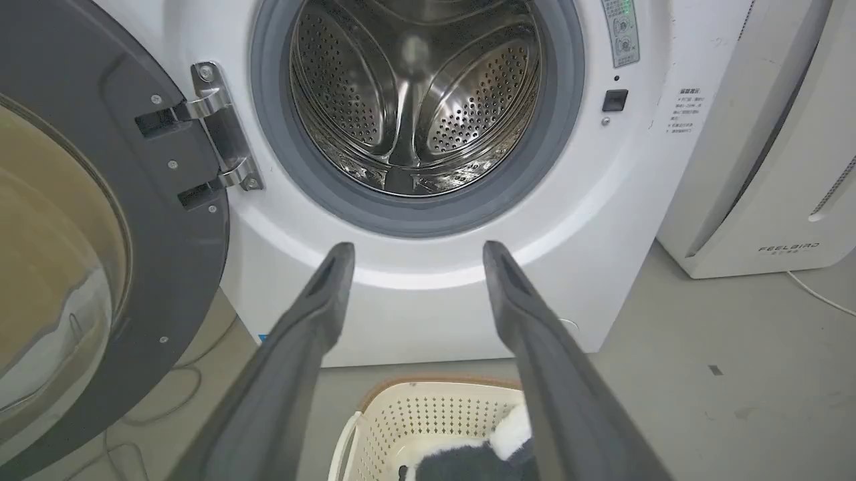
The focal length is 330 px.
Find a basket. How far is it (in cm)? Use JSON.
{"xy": [414, 421], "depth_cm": 50.5}
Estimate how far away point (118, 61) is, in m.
0.24
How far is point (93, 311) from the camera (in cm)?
25.0
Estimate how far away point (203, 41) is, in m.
0.30
